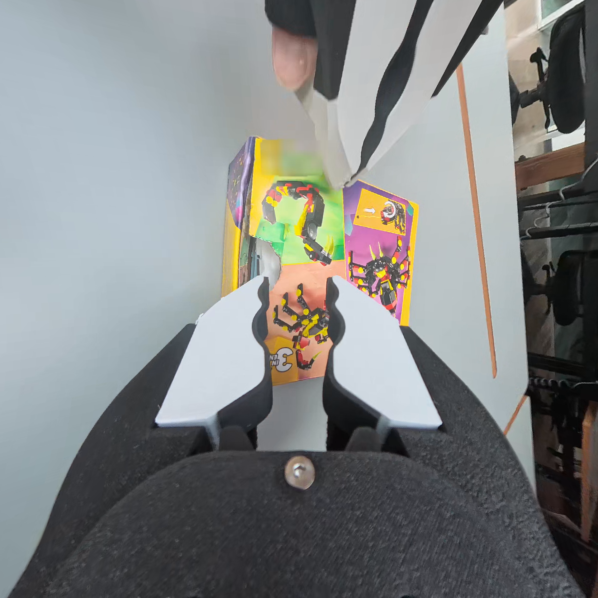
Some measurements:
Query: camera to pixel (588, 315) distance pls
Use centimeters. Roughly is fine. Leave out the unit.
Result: 139
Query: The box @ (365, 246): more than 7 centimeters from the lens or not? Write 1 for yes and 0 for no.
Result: 1
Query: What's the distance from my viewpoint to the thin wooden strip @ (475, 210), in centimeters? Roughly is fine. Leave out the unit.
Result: 38
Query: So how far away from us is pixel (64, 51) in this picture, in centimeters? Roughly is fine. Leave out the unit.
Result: 12
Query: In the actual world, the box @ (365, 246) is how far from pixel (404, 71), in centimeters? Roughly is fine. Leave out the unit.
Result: 10
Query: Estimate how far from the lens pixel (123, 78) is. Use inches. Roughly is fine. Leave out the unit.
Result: 5
